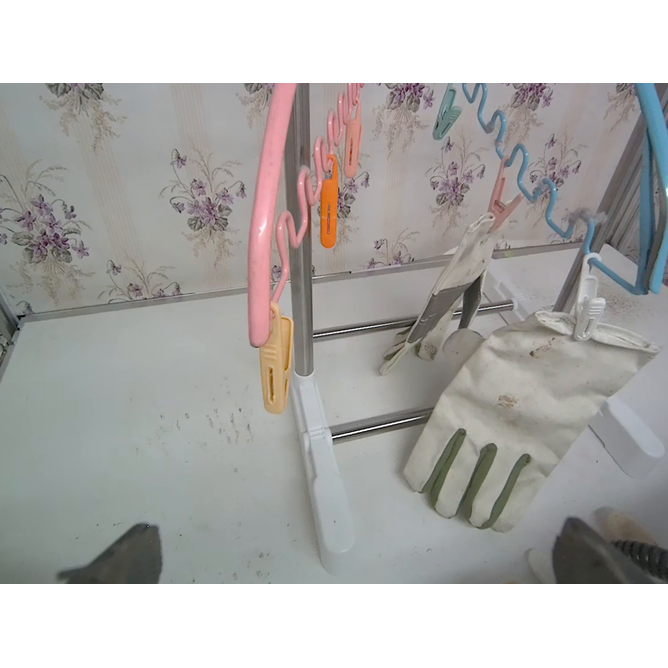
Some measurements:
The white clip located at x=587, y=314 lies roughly thirty-one centimetres from the fingertips.
